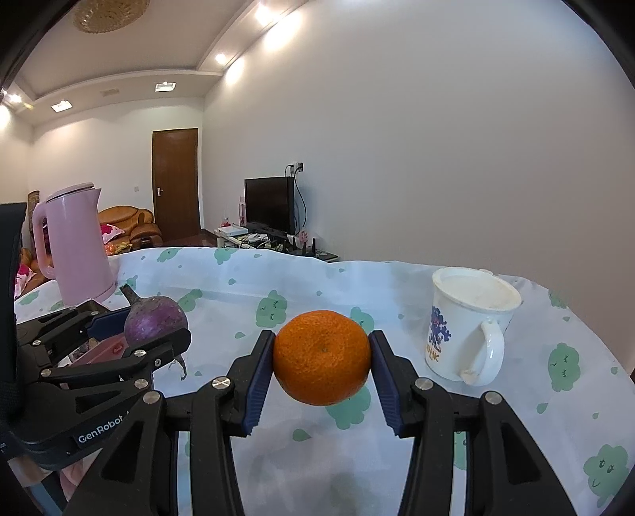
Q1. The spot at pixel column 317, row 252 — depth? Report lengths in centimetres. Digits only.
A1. 173

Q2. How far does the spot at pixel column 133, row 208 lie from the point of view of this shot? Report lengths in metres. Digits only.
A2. 2.89

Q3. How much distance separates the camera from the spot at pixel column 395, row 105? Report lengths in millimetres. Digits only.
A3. 1054

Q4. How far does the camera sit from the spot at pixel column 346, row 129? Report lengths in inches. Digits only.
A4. 53

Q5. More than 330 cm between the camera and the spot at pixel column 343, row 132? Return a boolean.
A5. False

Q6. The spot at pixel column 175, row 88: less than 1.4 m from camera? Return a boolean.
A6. False

